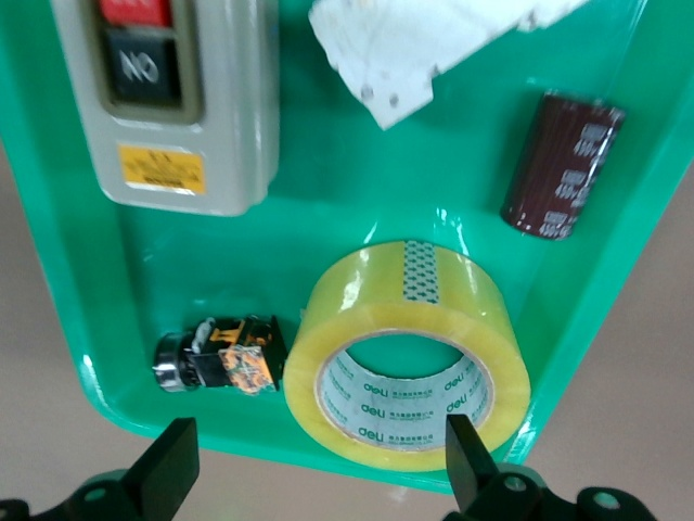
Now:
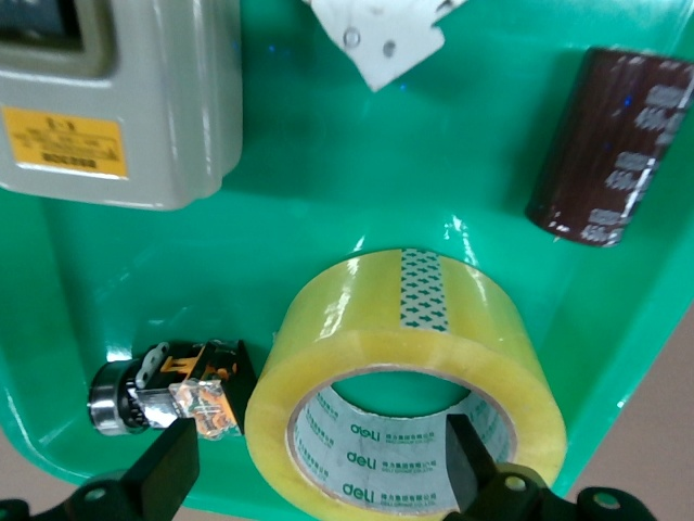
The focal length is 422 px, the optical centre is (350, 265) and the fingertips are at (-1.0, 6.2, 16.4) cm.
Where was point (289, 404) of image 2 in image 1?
[318, 361]
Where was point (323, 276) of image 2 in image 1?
[341, 262]
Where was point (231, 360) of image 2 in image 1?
[267, 331]
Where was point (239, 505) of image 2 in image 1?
[271, 451]
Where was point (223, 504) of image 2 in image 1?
[259, 450]
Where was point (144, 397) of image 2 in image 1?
[199, 361]
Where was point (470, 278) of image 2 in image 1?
[459, 263]
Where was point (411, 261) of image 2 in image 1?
[412, 250]
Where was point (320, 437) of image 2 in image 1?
[340, 392]
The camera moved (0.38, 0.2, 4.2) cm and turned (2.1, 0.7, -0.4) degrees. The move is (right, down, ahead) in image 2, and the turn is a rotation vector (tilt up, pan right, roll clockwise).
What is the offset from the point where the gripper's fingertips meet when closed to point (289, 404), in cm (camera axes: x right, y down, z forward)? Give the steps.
Same point in image 1: (318, 361)
Lens distortion: small
Without the rotation = (318, 361) rotated by (-2.1, -0.7, 0.4) degrees = (312, 377)
Shift in y = 377 - 404 = -27 px
Pixels from centre = 377 - 265 = 112 px
Depth = (focal length × move down - pixels from centre × move ahead) / shift = (422 × 0.2 - 112 × 4.2) / (-27) = (84.4 - 470.4) / (-27) = -386 / (-27) = 14.3 cm
Right of the camera = (x - centre x) × depth / focal length = (289 - 350) × 14.3 / 422 = -2.1 cm
Down from the camera = (y - centre y) × depth / focal length = (404 - 265) × 14.3 / 422 = 4.7 cm
From the fingertips = (right, down, depth) - fingertips = (-2.1, 4.7, 14.3) - (-1.0, 6.2, 16.4) = (-1.1, -1.5, -2.1) cm
Between the fingers? maybe
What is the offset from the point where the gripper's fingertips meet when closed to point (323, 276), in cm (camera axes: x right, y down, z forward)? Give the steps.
Same point in image 1: (341, 262)
Lens distortion: small, but the parallax is too slight for a reliable depth
Depth by eye ≈ 16.8 cm
Right of the camera = (x - centre x) × depth / focal length = (323 - 350) × 16.8 / 422 = -1.1 cm
Down from the camera = (y - centre y) × depth / focal length = (276 - 265) × 16.8 / 422 = 0.4 cm
From the fingertips = (right, down, depth) - fingertips = (-1.1, 0.4, 16.8) - (-1.0, 6.2, 16.4) = (-0.1, -5.8, 0.4) cm
Between the fingers? no
